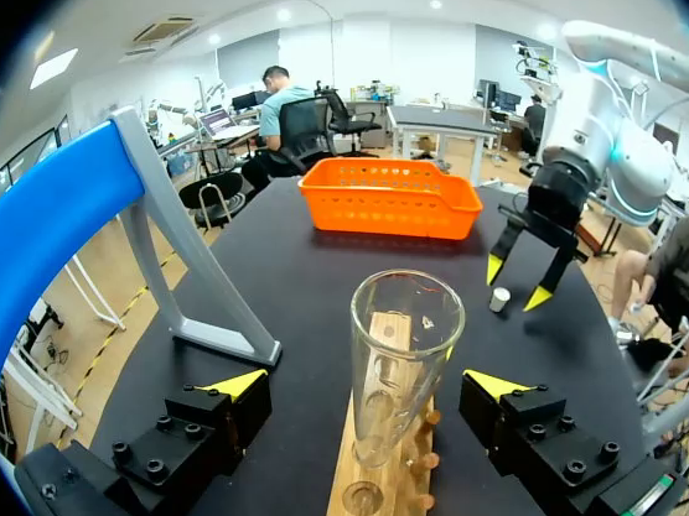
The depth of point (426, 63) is 367 centimeters.
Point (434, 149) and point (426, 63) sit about 214 centimeters from each other.
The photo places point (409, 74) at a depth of 386 centimeters.
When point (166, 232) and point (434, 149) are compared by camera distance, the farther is point (434, 149).
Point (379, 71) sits 391 centimeters from the camera.
